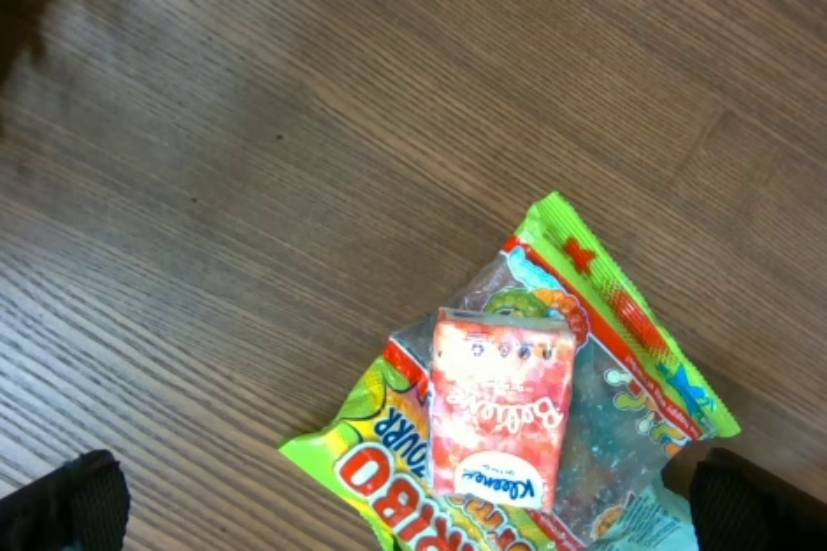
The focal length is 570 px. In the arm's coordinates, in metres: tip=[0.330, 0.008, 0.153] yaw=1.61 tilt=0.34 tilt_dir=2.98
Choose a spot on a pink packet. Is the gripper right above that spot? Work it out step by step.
Pink packet: at (503, 364)
Where the gripper would land: (384, 308)
Error right in the image ≈ 0.043 m
Error up in the image ≈ -0.011 m
Image right, in the arm's axes = (cos(yaw), sin(yaw)) = (cos(1.61), sin(1.61)) = (-0.039, 0.999)
Image up, in the arm's axes = (-sin(yaw), cos(yaw)) = (-0.999, -0.039)
Move = error right × image right + error up × image up = 0.043 × (-0.039, 0.999) + (-0.011) × (-0.999, -0.039) = (0.009, 0.043) m
Goal = tip + move = (0.330, 0.008) + (0.009, 0.043) = (0.339, 0.051) m
Length of the move = √(0.009² + 0.043²) = 0.044 m
Lined up (within 0.02 m)? 0.044 ≥ 0.02, so no
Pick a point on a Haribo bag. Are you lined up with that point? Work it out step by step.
Haribo bag: at (467, 544)
Where the gripper would land: (384, 308)
Error right in the image ≈ 0.037 m
Error up in the image ≈ -0.102 m
Image right, in the arm's axes = (cos(yaw), sin(yaw)) = (cos(1.61), sin(1.61)) = (-0.039, 0.999)
Image up, in the arm's axes = (-sin(yaw), cos(yaw)) = (-0.999, -0.039)
Move = error right × image right + error up × image up = 0.037 × (-0.039, 0.999) + (-0.102) × (-0.999, -0.039) = (0.100, 0.041) m
Goal = tip + move = (0.330, 0.008) + (0.100, 0.041) = (0.430, 0.049) m
Length of the move = √(0.100² + 0.041²) = 0.108 m
Lined up (within 0.02 m)? 0.108 ≥ 0.02, so no
